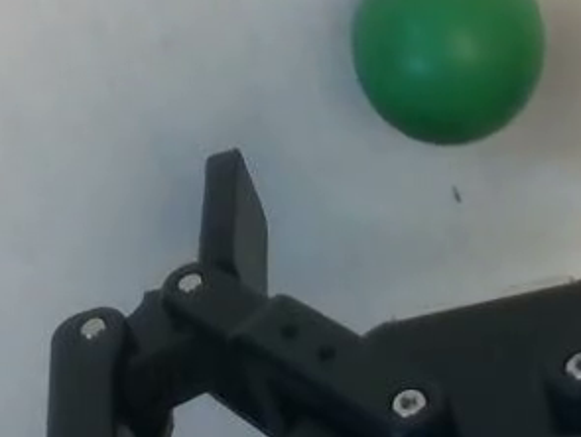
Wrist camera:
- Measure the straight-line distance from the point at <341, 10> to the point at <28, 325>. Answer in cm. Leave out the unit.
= 14.5
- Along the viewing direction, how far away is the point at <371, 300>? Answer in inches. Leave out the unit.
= 13.7
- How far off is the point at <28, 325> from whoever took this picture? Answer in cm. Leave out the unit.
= 36.7
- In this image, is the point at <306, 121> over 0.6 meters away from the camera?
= No.
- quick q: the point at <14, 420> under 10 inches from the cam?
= No.
